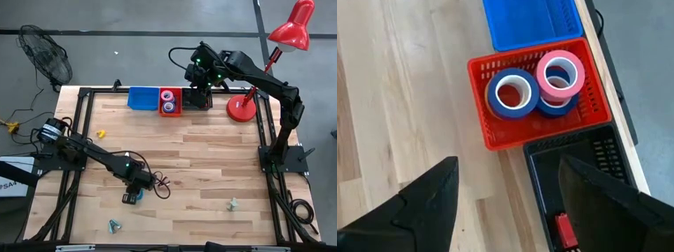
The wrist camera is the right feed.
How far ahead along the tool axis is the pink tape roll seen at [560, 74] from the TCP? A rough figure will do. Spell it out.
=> twenty-eight centimetres
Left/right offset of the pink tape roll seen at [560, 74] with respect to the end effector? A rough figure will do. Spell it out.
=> right nine centimetres
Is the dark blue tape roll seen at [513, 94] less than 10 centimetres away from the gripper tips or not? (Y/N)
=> N
